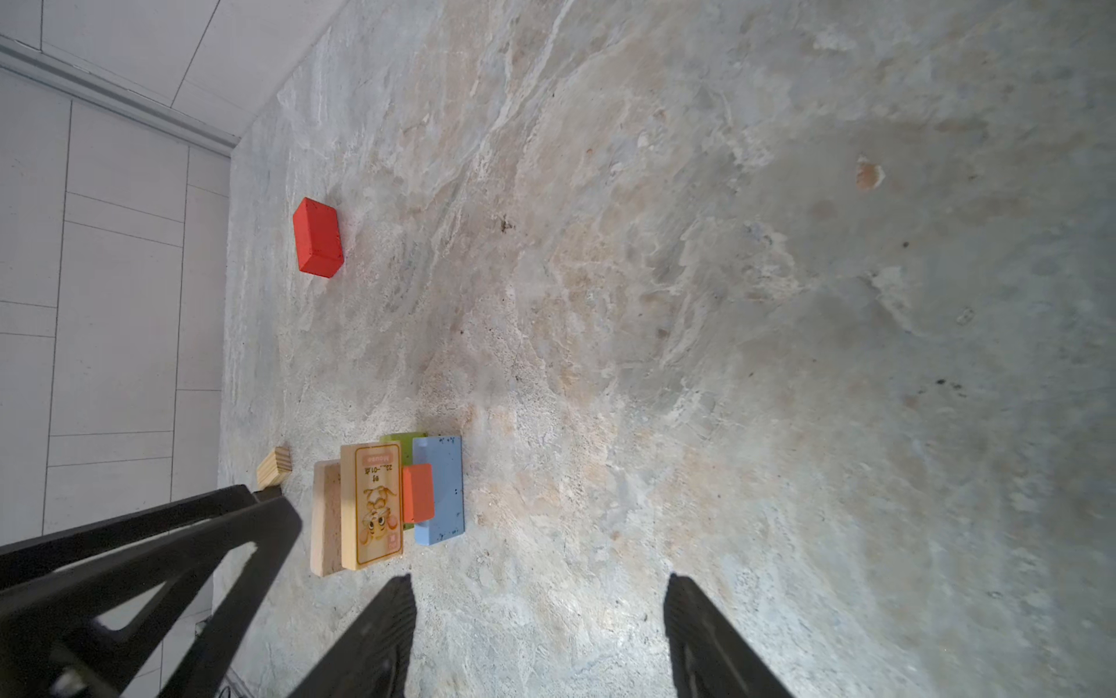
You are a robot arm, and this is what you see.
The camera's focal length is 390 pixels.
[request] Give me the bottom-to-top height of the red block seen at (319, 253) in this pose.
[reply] 3.0 centimeters.
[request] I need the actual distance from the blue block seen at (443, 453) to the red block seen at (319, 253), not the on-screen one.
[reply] 23.4 centimeters.
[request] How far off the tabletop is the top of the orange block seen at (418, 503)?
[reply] 4.4 centimeters.
